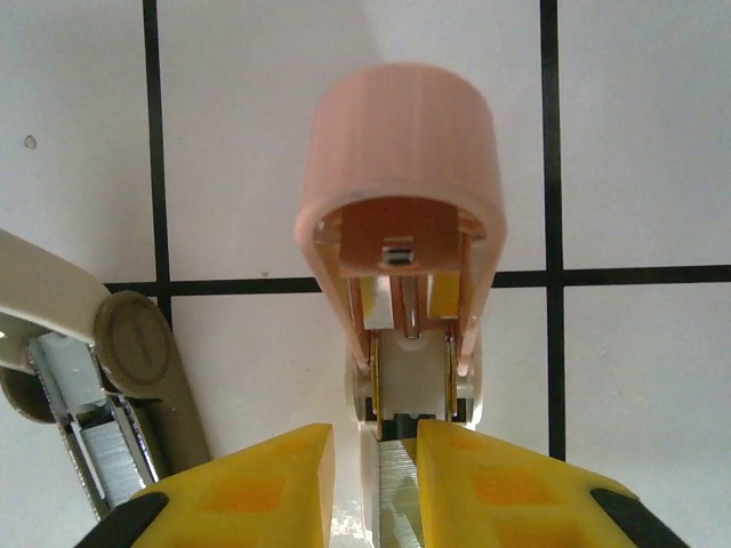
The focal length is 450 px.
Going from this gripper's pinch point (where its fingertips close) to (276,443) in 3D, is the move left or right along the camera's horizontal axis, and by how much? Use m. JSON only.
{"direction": "left", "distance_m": 0.018}

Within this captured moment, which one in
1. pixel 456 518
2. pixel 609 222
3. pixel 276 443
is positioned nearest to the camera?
pixel 456 518

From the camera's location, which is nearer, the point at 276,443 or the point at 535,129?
the point at 276,443

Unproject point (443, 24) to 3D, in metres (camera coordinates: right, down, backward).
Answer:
(0.019, -0.061, -0.108)

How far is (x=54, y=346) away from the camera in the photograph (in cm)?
10.1

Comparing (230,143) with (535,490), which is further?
(230,143)

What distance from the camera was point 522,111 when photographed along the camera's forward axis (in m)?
0.106

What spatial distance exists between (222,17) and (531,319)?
4.28 inches

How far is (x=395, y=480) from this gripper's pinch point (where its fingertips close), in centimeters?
1.2

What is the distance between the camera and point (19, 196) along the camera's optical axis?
0.124 meters

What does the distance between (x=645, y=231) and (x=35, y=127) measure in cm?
16.0

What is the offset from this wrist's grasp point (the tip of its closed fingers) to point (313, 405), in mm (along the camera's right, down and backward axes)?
(-15, -2, -23)

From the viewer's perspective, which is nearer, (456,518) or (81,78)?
(456,518)

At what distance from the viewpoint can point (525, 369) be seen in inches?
4.28

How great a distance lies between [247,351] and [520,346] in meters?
0.069

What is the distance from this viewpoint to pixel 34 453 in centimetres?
12.7

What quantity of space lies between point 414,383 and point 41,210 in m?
0.112

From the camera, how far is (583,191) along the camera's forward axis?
10.5cm

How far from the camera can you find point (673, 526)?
0.348 feet

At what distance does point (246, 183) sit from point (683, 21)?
0.357ft

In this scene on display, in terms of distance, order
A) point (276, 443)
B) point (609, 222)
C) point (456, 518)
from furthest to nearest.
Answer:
point (609, 222) → point (276, 443) → point (456, 518)

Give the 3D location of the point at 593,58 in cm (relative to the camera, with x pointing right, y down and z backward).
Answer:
(5.3, -5.1, -10.4)

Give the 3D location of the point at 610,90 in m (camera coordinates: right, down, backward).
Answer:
(0.057, -0.044, -0.104)

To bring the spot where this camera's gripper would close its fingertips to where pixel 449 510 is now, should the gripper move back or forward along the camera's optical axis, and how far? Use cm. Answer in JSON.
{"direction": "back", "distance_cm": 3.4}

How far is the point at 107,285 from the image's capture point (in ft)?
0.400

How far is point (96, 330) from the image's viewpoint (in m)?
0.096

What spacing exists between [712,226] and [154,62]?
143 mm
